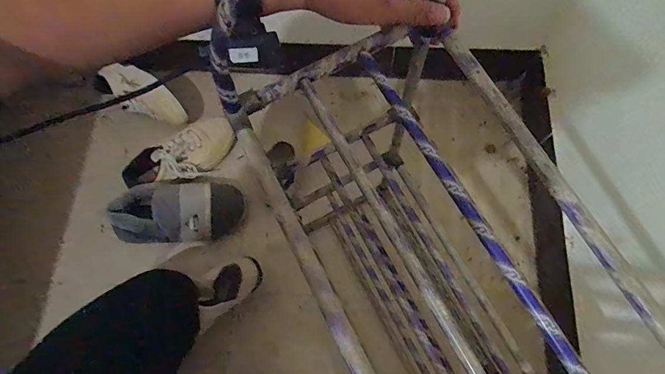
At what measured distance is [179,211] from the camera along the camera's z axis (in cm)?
77.1

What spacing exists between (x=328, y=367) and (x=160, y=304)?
33.4cm

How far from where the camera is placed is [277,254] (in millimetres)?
820

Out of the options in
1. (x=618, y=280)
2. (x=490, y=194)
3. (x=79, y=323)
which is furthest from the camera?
(x=490, y=194)

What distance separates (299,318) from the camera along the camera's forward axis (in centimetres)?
79.4

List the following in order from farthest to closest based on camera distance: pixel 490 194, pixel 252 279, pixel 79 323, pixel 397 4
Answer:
pixel 490 194 > pixel 252 279 > pixel 79 323 > pixel 397 4

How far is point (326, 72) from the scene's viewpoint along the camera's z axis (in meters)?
0.38

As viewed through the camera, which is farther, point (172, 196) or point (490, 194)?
point (490, 194)

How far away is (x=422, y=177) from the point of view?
879 millimetres

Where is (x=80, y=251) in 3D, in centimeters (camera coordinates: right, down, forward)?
(-50.7, 12.9, 79.6)

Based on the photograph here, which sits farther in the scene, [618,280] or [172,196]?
[172,196]

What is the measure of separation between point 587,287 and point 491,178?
29.3 centimetres

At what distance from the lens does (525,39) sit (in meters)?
0.78

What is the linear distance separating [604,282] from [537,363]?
209 millimetres

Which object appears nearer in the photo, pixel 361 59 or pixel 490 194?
pixel 361 59

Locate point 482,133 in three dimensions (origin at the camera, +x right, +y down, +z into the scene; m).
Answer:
(0.332, -0.119, 0.881)

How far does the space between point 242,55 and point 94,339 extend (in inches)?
20.85

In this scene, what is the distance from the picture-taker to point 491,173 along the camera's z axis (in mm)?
883

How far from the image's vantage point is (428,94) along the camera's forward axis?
90.9cm

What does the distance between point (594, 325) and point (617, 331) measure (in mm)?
49

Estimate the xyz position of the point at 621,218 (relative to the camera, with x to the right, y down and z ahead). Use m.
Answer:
(0.435, 0.047, 0.597)

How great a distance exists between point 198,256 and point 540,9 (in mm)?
786

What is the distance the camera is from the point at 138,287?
66.5cm
